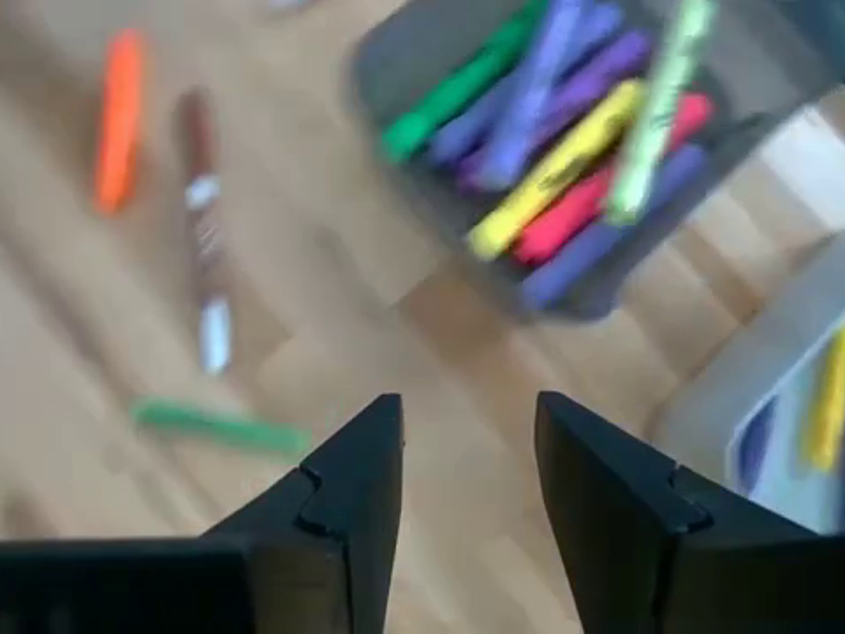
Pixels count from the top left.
[request] i need the depth for the orange marker near (125, 51)
Report lengths in centimeters.
[reply] 28.2cm
[request] need the TCP aimed at the yellow highlighter near (592, 134), camera frame up or down?
[reply] Up
[request] Checking: how far is the red marker near (573, 212) from my camera right now, in centimeters?
[reply] 27.1cm
